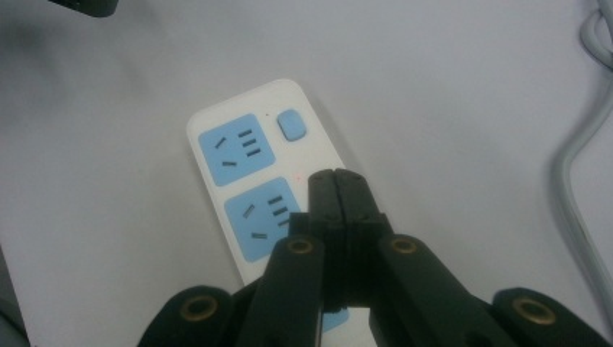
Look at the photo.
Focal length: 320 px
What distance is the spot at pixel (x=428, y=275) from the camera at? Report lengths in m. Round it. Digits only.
0.06
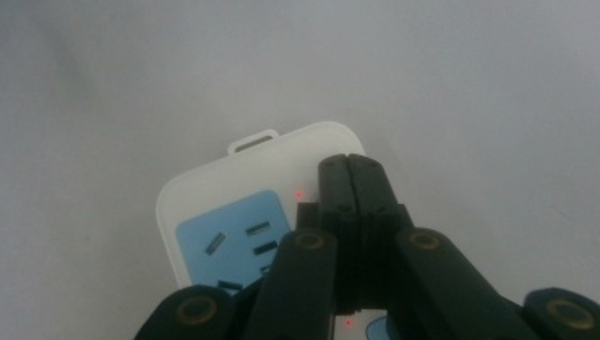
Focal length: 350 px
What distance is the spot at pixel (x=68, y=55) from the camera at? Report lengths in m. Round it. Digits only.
0.15
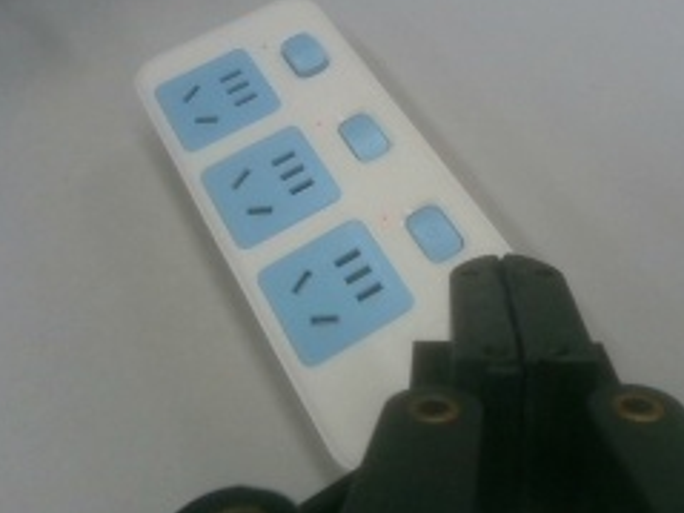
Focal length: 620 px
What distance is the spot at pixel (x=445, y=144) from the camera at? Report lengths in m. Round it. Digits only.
0.23
